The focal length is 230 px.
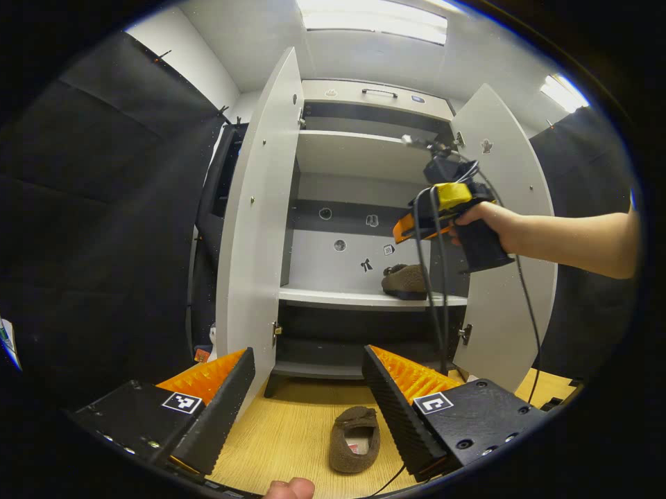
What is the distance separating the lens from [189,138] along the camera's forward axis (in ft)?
2.559

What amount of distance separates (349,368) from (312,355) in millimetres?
108

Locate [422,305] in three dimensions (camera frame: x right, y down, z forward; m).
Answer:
(0.189, 0.130, 0.424)

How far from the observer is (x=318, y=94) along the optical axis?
0.531 meters

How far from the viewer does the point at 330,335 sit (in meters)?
0.654

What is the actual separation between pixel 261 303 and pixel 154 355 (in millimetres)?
904

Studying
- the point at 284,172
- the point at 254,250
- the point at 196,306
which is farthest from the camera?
the point at 196,306

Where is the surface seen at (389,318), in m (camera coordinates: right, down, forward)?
(0.187, 0.251, 0.673)

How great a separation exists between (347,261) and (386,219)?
22.3cm

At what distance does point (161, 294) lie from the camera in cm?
72.4

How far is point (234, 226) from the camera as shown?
21.1 cm

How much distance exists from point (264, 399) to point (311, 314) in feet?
1.084

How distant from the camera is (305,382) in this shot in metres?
0.493

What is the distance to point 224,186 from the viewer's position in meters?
0.956

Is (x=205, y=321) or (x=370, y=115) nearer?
(x=370, y=115)

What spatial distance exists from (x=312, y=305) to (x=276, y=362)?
252 millimetres

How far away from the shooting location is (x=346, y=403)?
0.399 m

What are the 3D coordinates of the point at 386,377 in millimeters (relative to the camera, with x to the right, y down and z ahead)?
(30, 77, 98)

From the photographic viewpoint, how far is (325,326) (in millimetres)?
658

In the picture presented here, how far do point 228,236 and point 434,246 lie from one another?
0.719m

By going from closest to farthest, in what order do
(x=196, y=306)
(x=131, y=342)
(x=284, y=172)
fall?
(x=284, y=172), (x=131, y=342), (x=196, y=306)

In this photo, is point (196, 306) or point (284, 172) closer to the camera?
point (284, 172)

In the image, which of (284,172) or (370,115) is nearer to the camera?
(284,172)
